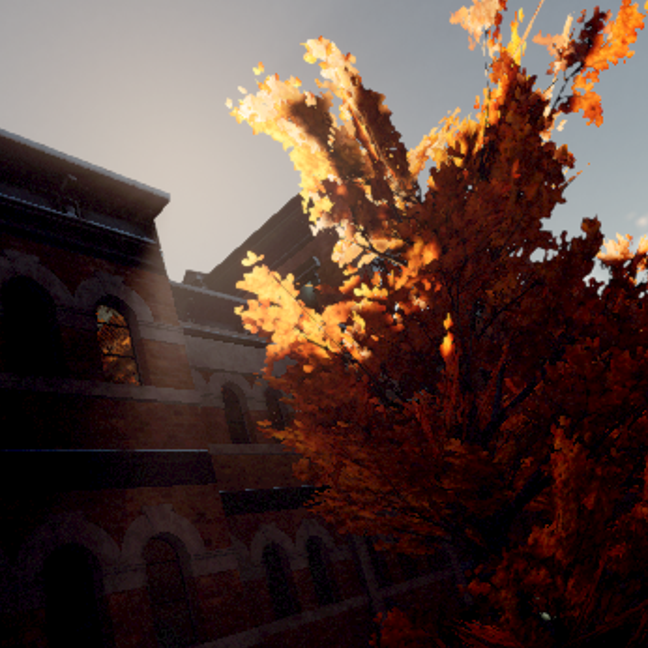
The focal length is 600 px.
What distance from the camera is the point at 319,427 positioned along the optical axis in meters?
5.48

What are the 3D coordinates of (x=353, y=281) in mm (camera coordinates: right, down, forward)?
(403, -532, 8478)

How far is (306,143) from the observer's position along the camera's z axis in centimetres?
794

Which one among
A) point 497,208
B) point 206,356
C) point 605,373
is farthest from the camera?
point 206,356

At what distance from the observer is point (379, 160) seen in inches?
285

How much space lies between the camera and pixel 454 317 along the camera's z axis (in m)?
6.27

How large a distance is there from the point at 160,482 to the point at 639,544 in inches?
200

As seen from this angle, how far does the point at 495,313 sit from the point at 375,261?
11.0 m

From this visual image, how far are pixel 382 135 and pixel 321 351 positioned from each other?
260 cm

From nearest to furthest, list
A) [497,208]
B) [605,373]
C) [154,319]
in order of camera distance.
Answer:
[497,208] < [605,373] < [154,319]

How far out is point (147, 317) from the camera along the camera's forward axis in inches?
287

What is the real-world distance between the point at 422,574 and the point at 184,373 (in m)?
7.06

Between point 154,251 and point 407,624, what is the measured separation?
5697 millimetres

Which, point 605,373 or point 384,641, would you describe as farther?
point 384,641

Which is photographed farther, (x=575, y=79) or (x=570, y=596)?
(x=575, y=79)

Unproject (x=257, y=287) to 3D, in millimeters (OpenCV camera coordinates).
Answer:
(-662, -329, 6142)

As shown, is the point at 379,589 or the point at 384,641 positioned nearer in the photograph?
the point at 384,641

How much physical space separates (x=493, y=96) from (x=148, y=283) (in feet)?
14.6

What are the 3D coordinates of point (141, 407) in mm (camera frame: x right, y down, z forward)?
(-2004, 936, 6538)

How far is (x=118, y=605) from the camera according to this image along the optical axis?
5.16 metres

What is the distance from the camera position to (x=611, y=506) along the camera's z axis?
225 inches

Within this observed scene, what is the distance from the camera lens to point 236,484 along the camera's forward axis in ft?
29.9

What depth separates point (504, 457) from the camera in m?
7.46
